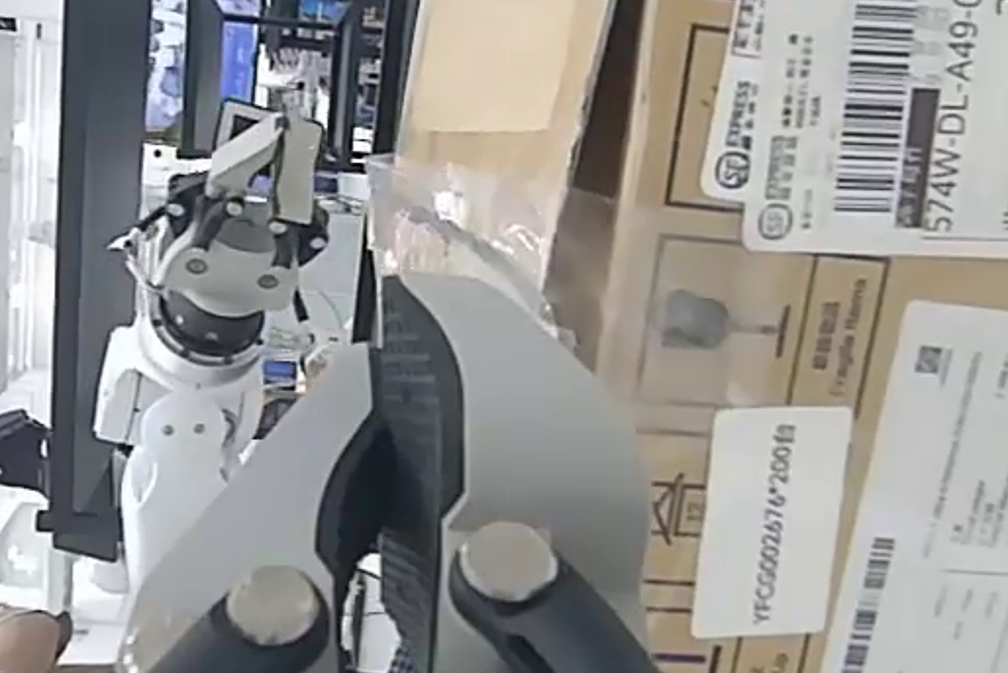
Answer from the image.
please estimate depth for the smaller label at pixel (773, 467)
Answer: 18.7cm.
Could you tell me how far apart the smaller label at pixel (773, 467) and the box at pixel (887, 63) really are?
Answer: 8.0cm.
